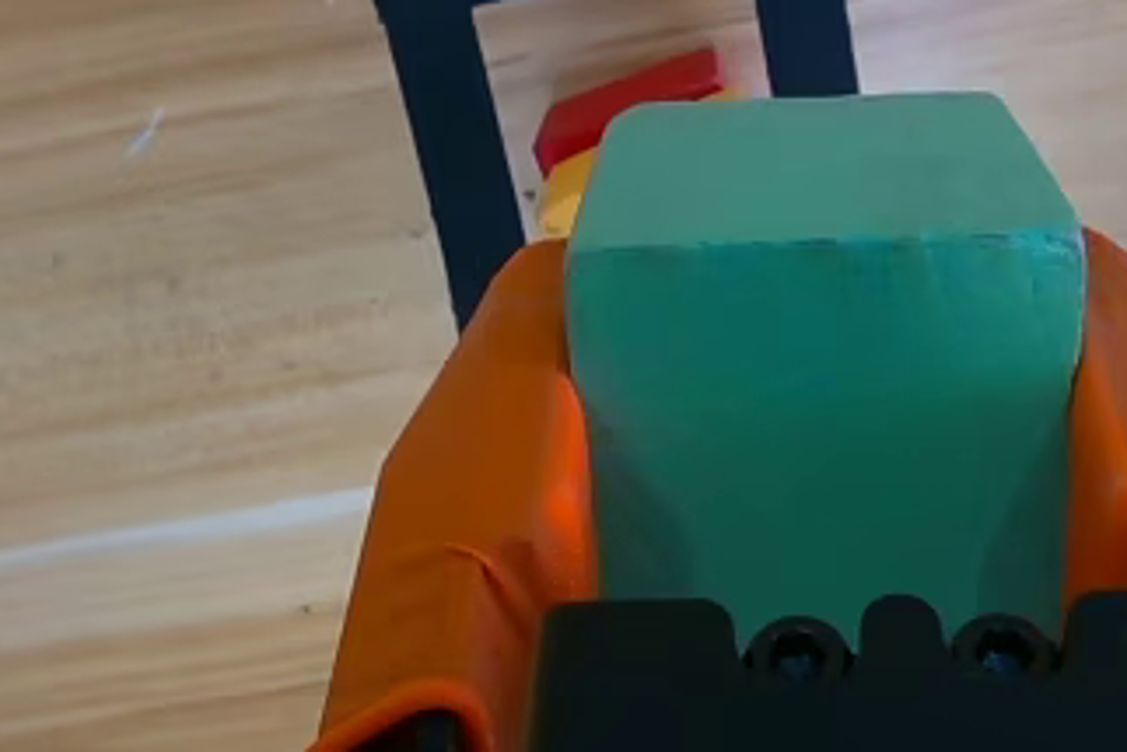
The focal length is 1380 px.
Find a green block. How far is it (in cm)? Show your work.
Location: (820, 288)
Edge pixels: (575, 367), (1072, 367)
Apparent size = 1072 - 575 = 497 px
True size ≈ 4.0 cm
Distance from the camera = focal length × true size / apparent size = 1380 × 4.0 / 497 = 11.1 cm
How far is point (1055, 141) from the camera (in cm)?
31.9
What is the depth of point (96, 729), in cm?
35.2
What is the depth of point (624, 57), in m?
0.31
